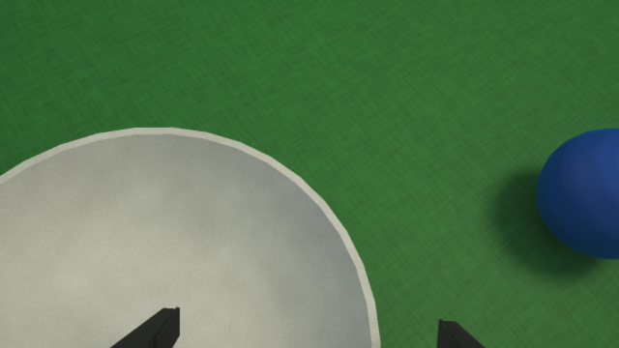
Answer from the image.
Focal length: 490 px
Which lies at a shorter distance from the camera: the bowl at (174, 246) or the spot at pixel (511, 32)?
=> bowl at (174, 246)
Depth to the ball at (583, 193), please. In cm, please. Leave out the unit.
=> 19.6
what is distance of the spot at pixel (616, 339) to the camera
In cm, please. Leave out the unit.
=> 21.6
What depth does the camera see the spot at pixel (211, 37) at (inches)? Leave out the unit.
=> 10.3
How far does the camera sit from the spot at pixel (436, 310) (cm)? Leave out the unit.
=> 21.2
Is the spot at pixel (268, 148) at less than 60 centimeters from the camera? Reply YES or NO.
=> YES.
